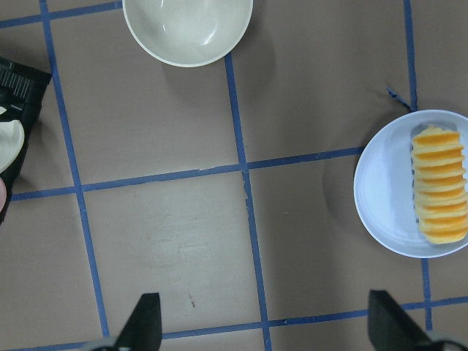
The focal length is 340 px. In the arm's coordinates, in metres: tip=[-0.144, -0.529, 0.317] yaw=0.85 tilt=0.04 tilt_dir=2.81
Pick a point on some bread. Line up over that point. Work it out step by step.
Bread: pixel (441, 197)
Where the gripper would land: (249, 199)
Error right in the picture ≈ 0.243 m
Error up in the picture ≈ 0.005 m
Picture right, in the arm's axes = (cos(yaw), sin(yaw)) = (cos(0.85), sin(0.85)) = (0.660, 0.751)
Picture up, in the arm's axes = (-sin(yaw), cos(yaw)) = (-0.751, 0.660)
Move = error right × picture right + error up × picture up = 0.243 × (0.660, 0.751) + 0.005 × (-0.751, 0.660) = (0.157, 0.186) m
Goal = tip + move = (-0.144, -0.529) + (0.157, 0.186) = (0.013, -0.343) m
Length of the move = √(0.157² + 0.186²) = 0.243 m
Lined up to begin with (within 0.02 m)? 0.243 ≥ 0.02, so no
